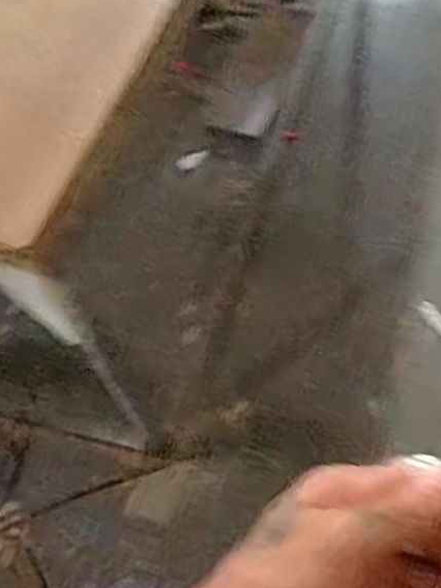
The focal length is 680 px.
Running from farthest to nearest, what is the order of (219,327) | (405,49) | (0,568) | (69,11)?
(405,49), (219,327), (0,568), (69,11)

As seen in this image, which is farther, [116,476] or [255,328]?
[255,328]

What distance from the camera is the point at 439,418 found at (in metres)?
1.623

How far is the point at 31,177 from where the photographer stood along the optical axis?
113.4 centimetres

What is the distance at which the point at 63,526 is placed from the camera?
59.95 inches

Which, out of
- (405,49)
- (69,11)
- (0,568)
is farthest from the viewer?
(405,49)

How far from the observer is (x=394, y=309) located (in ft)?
6.280

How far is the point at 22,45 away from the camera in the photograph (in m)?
1.051

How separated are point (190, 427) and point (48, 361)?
1.179 ft

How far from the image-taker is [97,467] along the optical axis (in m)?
1.540

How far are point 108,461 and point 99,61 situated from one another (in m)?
0.868

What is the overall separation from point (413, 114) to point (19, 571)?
190.5 cm

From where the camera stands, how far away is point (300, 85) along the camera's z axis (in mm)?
2136

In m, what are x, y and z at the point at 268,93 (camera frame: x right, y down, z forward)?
(0.155, -0.637, 2.142)

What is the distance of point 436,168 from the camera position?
1891 mm

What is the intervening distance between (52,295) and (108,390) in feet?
0.817

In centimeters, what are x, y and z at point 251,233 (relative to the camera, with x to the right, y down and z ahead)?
(8.4, -16.4, 182.5)

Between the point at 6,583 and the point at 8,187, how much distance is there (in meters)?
0.867

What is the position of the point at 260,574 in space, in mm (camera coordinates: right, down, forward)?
(16, 108, 261)

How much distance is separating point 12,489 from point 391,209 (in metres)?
1.212

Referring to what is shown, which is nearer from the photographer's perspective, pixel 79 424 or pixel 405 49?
pixel 79 424

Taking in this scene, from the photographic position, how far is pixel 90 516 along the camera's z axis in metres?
1.530

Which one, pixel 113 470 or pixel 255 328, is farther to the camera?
pixel 255 328
